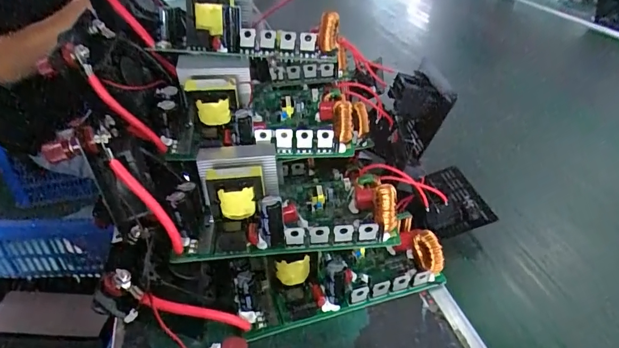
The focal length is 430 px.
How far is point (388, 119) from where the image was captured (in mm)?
496

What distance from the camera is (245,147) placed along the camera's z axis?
391 millimetres

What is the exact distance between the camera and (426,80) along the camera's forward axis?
0.459 meters

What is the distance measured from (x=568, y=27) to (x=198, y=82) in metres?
1.197

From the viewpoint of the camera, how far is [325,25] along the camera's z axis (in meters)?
0.363

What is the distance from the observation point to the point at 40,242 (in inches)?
39.89

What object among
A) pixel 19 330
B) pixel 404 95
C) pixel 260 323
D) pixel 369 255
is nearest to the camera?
pixel 260 323

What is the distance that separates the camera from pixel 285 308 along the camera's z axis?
0.366m

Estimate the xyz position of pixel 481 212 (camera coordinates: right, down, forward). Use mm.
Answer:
(176, 40, 437)

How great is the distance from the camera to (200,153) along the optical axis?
1.285ft

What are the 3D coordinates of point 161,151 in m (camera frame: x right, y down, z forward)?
(-0.144, -0.022, 0.415)

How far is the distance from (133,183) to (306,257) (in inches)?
5.87

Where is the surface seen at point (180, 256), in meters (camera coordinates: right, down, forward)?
(-0.104, 0.067, 0.344)

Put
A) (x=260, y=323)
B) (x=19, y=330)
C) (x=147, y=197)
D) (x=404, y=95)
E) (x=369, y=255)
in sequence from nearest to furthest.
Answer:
(x=147, y=197) → (x=260, y=323) → (x=369, y=255) → (x=404, y=95) → (x=19, y=330)

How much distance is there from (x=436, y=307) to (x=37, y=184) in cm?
188.0

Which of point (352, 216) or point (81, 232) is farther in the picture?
point (81, 232)

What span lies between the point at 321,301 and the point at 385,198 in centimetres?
10.6

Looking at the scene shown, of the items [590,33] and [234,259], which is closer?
[234,259]

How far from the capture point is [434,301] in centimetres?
38.2

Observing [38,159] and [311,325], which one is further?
[38,159]

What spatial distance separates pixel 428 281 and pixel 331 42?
0.233m

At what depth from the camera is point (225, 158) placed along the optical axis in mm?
383

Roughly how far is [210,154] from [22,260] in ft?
3.018
